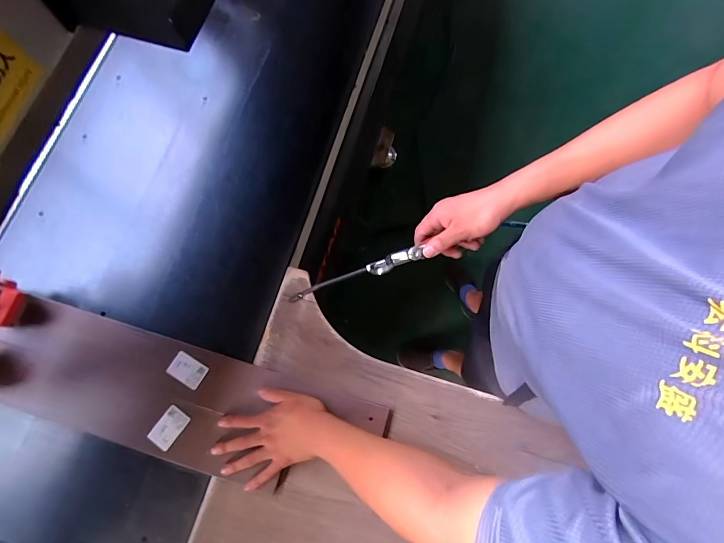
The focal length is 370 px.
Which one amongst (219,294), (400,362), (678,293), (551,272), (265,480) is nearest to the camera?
(678,293)

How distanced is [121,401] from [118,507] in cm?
16.5

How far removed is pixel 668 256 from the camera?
0.250 m

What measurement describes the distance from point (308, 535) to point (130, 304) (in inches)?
19.55

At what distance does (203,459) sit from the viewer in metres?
0.583

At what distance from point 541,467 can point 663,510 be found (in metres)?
0.517

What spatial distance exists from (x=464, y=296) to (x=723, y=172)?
120.7cm

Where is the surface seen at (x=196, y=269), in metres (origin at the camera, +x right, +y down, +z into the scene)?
(-0.306, -0.004, 0.678)

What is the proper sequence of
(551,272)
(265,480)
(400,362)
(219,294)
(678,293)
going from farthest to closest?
(400,362) → (219,294) → (265,480) → (551,272) → (678,293)

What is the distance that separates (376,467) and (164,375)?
405 millimetres

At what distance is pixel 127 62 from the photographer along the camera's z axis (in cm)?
76.0

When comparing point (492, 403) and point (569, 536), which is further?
point (492, 403)

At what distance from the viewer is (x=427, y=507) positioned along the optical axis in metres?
0.355

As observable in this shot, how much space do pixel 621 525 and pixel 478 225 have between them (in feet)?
1.167

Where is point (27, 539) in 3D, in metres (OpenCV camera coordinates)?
(-0.522, 0.419, 0.575)

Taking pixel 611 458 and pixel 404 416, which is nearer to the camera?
pixel 611 458

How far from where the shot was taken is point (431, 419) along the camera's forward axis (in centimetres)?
62.4

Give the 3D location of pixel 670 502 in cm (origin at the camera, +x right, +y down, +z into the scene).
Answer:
(14.6, 10.9, 17.4)

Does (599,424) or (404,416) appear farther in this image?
(404,416)

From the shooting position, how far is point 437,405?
627 millimetres

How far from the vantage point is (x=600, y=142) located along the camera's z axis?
43.8cm

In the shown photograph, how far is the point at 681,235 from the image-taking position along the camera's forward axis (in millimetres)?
253

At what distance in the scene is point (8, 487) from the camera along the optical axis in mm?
594
